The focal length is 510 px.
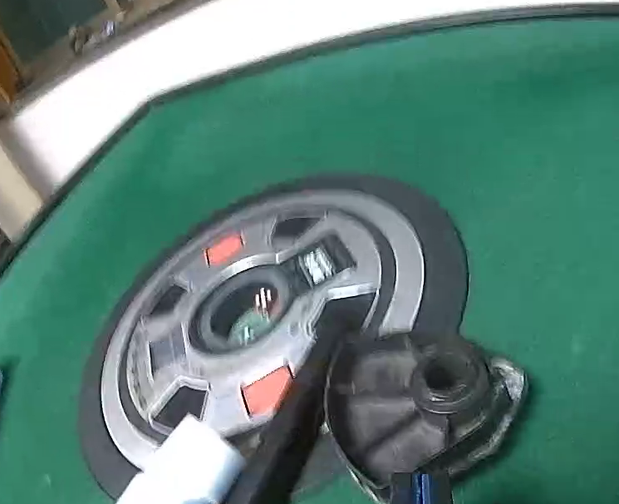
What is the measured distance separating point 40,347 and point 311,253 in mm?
221

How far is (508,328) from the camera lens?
18.6 centimetres

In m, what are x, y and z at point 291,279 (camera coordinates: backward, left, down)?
(-0.261, 0.009, 0.014)

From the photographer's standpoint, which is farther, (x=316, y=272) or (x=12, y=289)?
(x=12, y=289)

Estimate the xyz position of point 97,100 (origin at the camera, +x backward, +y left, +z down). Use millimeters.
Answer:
(-1548, 709, -524)

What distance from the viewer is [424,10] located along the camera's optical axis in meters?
1.082

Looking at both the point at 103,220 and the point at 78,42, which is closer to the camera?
the point at 103,220

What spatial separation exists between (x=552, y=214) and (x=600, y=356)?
86 millimetres

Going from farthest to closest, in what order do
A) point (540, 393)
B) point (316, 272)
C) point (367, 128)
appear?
1. point (367, 128)
2. point (316, 272)
3. point (540, 393)

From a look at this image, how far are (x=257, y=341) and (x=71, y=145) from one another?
176.4cm

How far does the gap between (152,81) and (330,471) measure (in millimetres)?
1497

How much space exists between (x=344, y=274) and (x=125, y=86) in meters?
1.479

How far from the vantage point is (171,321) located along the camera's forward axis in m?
0.279

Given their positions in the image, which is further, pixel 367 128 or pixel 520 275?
pixel 367 128

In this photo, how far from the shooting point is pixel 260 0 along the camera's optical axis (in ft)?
3.905

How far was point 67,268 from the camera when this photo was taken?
41.1 centimetres

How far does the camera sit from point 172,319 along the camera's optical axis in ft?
0.919

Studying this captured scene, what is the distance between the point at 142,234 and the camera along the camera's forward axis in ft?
1.266

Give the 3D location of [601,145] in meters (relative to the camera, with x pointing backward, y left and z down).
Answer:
(-0.252, -0.159, -0.067)

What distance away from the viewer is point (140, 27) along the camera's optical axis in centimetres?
133.2

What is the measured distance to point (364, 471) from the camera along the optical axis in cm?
14.5

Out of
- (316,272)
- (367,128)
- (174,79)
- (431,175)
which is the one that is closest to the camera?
(316,272)

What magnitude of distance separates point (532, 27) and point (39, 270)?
0.517 meters
